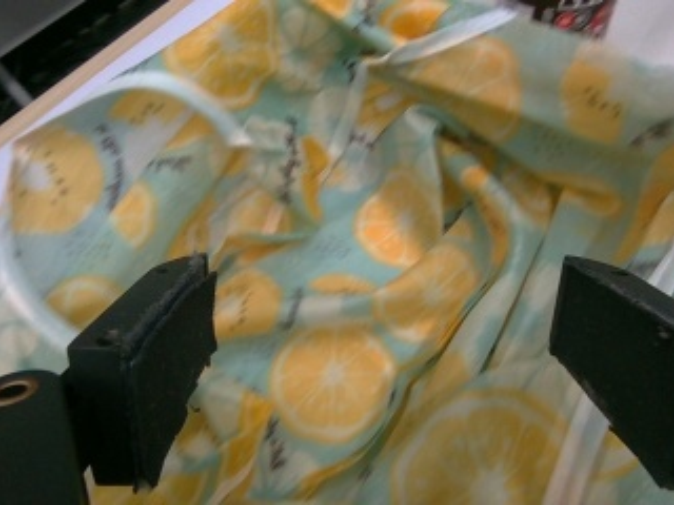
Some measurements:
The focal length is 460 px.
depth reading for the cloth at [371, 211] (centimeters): 23.3
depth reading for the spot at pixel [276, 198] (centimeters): 20.2
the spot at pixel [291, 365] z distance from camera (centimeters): 19.2
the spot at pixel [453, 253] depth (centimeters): 19.2
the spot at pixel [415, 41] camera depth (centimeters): 18.3
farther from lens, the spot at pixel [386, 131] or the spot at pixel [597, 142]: spot at pixel [386, 131]
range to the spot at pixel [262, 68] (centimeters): 18.4
